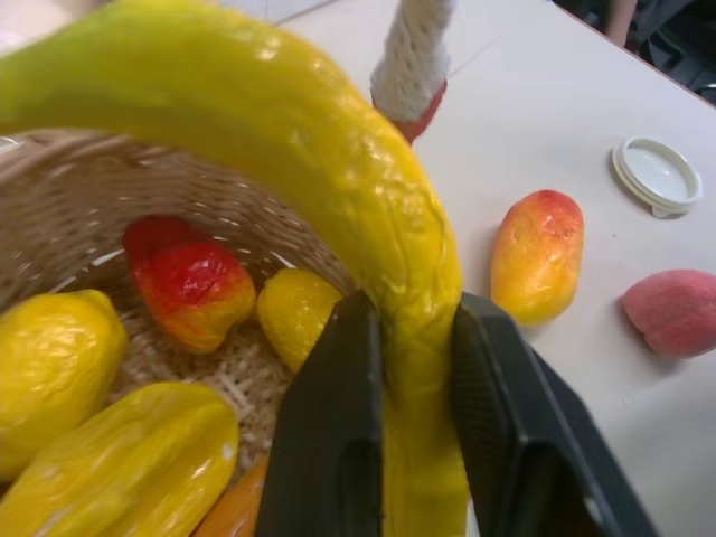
Give a pixel on a banana, and its distance along the optical axis in mm.
Answer:
326,168, 75 millimetres
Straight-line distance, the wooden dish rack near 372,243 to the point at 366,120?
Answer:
not in this picture
